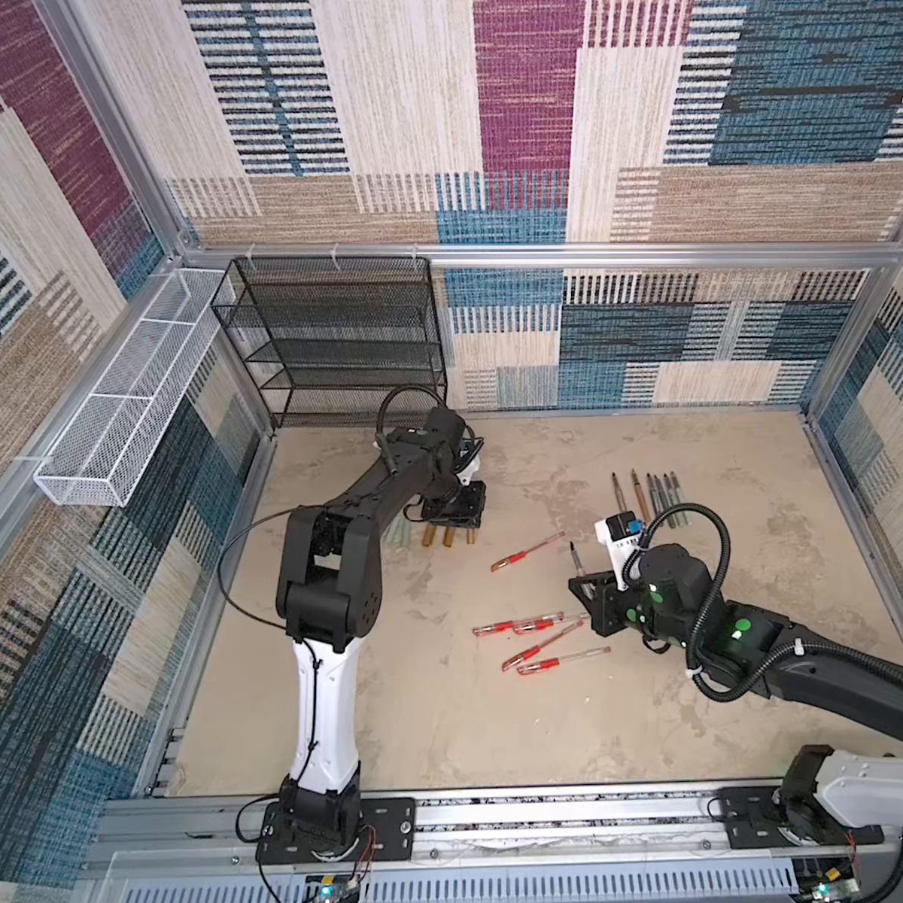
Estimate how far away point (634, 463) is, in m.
1.142
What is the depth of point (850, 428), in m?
1.140
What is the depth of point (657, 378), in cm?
121.4
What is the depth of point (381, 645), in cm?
91.3
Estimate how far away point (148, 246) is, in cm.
89.6
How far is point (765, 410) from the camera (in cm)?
126.0
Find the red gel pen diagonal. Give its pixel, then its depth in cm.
(530, 652), 89.7 cm
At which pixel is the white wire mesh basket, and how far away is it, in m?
(95, 456), 0.713 m
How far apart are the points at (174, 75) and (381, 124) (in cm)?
27.0
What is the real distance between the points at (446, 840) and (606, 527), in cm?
45.6
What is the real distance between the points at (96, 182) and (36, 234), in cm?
14.9
